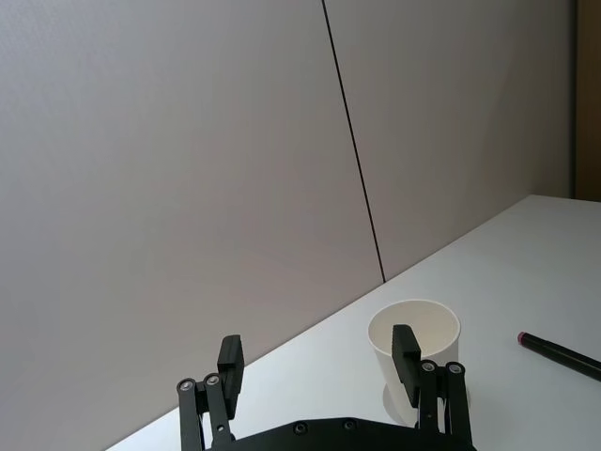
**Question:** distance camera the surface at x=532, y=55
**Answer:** 69.6 centimeters

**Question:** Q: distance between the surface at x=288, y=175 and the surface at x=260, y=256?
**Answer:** 12.1 centimeters

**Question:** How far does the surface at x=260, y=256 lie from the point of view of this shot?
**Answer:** 52.2 centimeters

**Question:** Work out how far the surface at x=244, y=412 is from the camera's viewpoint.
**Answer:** 45.9 centimeters

